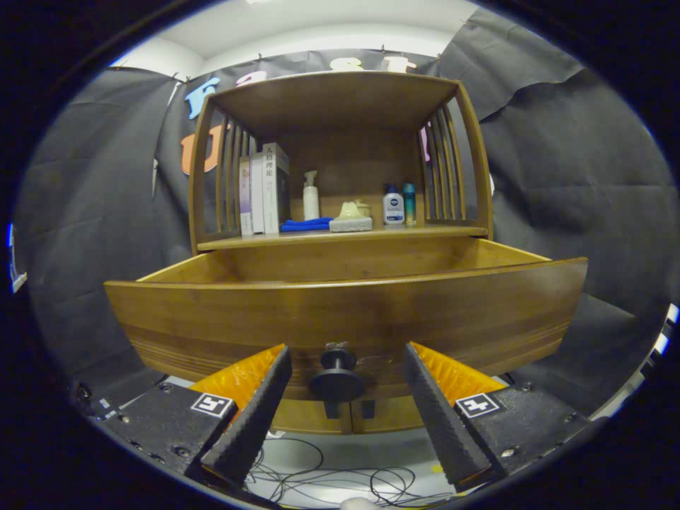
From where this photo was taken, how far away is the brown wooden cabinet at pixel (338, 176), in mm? It's roughly 671mm from the lens.
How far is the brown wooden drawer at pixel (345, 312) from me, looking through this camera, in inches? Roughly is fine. Somewhere near 6in.
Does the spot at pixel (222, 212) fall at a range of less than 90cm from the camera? Yes
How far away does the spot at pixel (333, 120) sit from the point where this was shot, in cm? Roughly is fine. 56cm.
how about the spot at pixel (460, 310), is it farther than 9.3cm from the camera Yes
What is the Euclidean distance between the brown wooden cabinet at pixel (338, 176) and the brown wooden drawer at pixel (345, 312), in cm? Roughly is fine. 62cm
